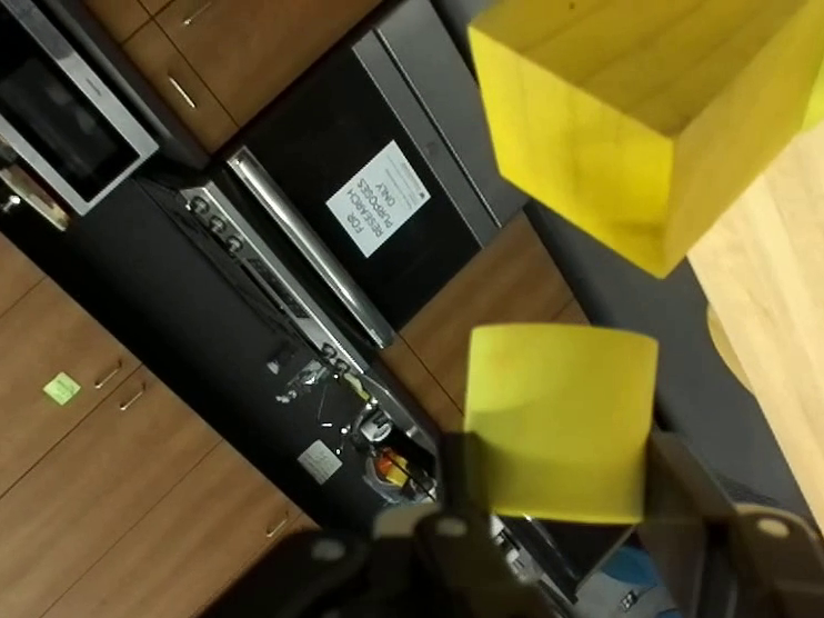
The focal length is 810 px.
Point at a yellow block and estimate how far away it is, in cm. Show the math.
Location: (561, 411)
Endpoints: (548, 522), (566, 325)
Apparent size = √((566 - 548)² + (522 - 325)²) = 198 px
Real size ≈ 3.8 cm
Distance = focal length × real size / apparent size = 810 × 3.8 / 198 = 15.5 cm
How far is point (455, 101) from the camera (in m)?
2.613
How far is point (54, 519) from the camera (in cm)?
263.4
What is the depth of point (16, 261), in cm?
237.4
